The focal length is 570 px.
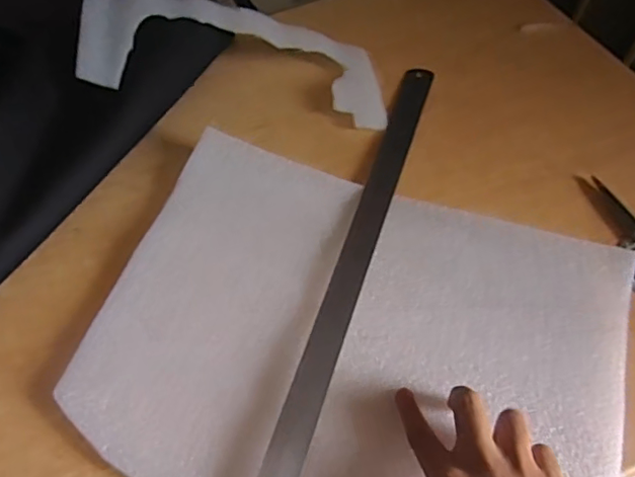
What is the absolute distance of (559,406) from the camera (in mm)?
425

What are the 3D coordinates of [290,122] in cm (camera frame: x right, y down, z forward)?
(-3.0, -11.4, 57.3)

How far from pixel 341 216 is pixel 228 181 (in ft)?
0.350

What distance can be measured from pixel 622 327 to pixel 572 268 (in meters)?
0.057

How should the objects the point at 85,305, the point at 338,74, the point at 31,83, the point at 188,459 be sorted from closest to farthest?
the point at 188,459 → the point at 85,305 → the point at 31,83 → the point at 338,74

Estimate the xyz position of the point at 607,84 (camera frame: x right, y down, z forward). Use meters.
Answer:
(0.283, -0.151, 0.616)

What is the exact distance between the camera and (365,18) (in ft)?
2.273

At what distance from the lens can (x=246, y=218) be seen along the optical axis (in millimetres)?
502

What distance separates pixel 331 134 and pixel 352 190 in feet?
0.243

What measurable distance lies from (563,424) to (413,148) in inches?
10.79

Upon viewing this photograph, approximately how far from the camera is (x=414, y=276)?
0.477m

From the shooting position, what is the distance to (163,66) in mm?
553

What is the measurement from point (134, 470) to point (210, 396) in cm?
7.4

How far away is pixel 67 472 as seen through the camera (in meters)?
0.376

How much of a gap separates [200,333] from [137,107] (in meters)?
0.237

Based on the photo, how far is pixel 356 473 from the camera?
0.393m

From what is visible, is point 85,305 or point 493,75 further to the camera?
point 493,75

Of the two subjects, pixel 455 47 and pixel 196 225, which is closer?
pixel 196 225

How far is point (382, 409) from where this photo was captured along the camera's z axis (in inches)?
16.44

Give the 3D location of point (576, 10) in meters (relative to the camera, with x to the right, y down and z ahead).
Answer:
(0.483, -0.429, 1.178)

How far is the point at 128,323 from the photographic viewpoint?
1.409 ft

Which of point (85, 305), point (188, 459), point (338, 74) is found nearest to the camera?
point (188, 459)

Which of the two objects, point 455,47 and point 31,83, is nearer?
point 31,83
